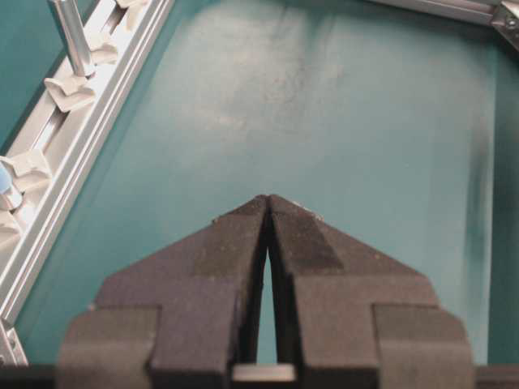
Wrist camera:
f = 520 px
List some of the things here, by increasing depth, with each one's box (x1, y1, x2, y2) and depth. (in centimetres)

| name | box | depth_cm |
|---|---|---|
| metal rod | [48, 0, 95, 77] | 23.4 |
| white plastic holder | [0, 149, 52, 193] | 23.8 |
| aluminum rail | [0, 0, 175, 365] | 25.2 |
| white plastic holder | [44, 75, 96, 113] | 26.0 |
| white plastic holder | [87, 32, 118, 66] | 27.5 |

